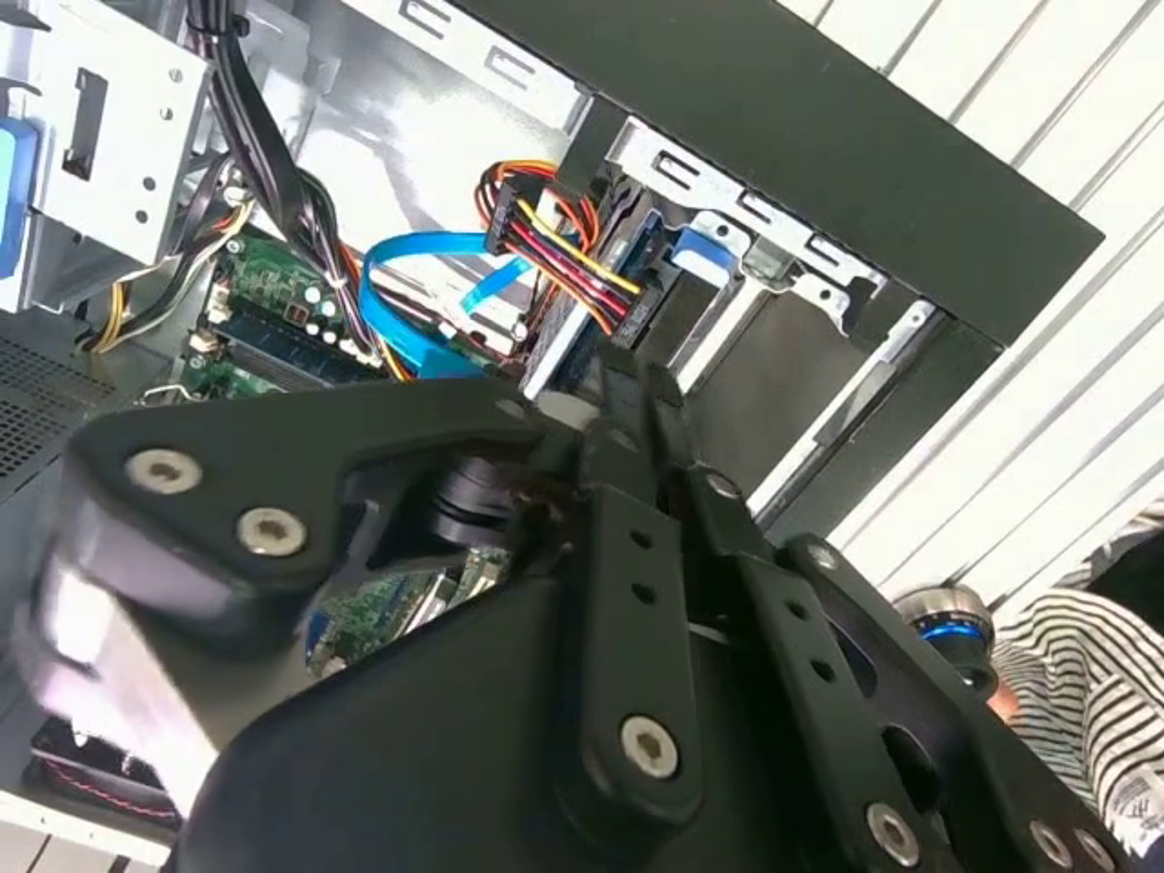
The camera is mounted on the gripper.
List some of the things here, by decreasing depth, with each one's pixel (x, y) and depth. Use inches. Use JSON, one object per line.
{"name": "green circuit board", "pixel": [361, 622], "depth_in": 18.8}
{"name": "green circuit board", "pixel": [208, 379], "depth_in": 15.2}
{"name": "multicolored wire bundle", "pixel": [120, 326], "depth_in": 14.2}
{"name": "green circuit board", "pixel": [255, 268], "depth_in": 14.0}
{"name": "blue flat cable", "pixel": [499, 280], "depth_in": 11.8}
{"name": "black cable bundle", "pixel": [193, 220], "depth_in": 11.0}
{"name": "black cable bundle", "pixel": [302, 210], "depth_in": 10.4}
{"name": "multicolored wire bundle", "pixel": [564, 259], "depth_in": 8.2}
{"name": "blue flat cable", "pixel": [430, 359], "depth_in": 7.1}

